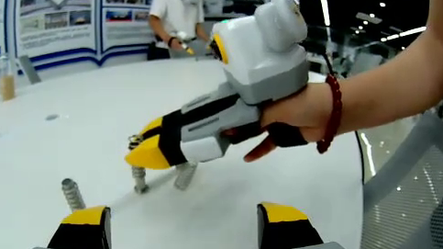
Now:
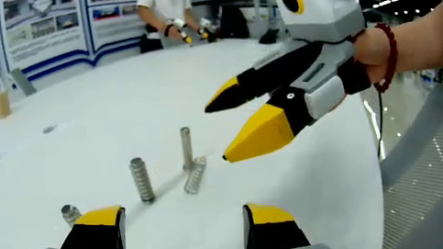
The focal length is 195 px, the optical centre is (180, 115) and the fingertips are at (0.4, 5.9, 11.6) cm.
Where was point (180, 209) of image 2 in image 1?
[171, 203]
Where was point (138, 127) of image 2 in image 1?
[136, 126]
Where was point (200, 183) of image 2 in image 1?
[191, 180]
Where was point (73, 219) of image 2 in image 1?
[72, 192]
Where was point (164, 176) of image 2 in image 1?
[156, 172]
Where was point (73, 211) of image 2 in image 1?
[73, 185]
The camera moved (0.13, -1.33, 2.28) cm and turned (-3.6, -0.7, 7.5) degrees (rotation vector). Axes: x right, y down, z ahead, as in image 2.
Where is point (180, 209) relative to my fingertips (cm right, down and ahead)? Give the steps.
Match in image 1: (171, 203)
Lens distortion: too large to triangulate
Depth by eye: about 18.6 cm
Right of the camera: about 0.0 cm
Down from the camera: about 9.7 cm
From the fingertips = (right, down, depth) - fingertips = (0.0, 9.7, 18.6) - (0.4, 5.9, 11.6) = (-0.4, 3.8, 7.0) cm
Would the fingertips close on that exact spot? no
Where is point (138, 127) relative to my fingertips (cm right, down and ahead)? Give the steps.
Match in image 1: (136, 126)
Lens distortion: small
With the camera's turn undone = (136, 126) rotated by (3.6, 0.7, -7.5) degrees = (140, 119)
Parallax in y = 119 - 127 = -8 px, too small to triangulate
Depth by eye: about 35.6 cm
Right of the camera: about -7.8 cm
Down from the camera: about 2.1 cm
From the fingertips = (right, down, depth) - fingertips = (-7.8, 2.1, 35.6) - (0.4, 5.9, 11.6) = (-8.2, -3.8, 24.0) cm
Would the fingertips close on that exact spot? no
